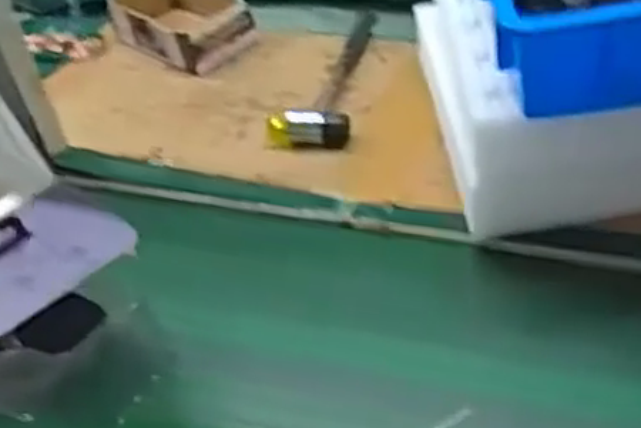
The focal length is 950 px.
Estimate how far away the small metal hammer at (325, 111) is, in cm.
107.7
